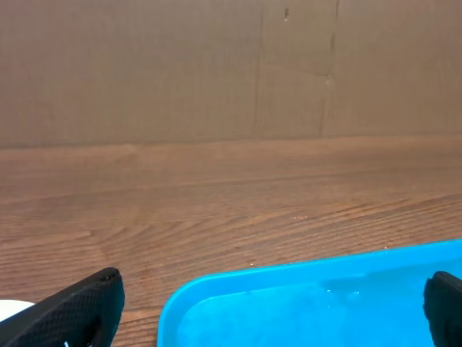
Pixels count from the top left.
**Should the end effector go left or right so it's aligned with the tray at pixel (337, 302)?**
right

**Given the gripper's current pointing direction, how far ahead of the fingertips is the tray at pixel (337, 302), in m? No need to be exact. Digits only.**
0.14

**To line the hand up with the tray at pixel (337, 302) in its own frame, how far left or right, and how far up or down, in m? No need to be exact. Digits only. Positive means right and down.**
0.06, 0.17

